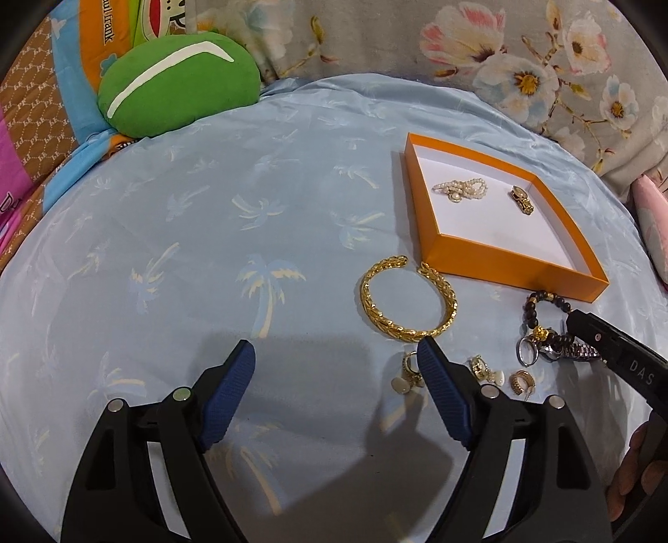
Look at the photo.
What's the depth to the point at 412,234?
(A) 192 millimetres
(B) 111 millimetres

A

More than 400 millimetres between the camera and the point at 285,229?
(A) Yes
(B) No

B

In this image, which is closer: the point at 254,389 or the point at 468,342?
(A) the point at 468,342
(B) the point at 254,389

B

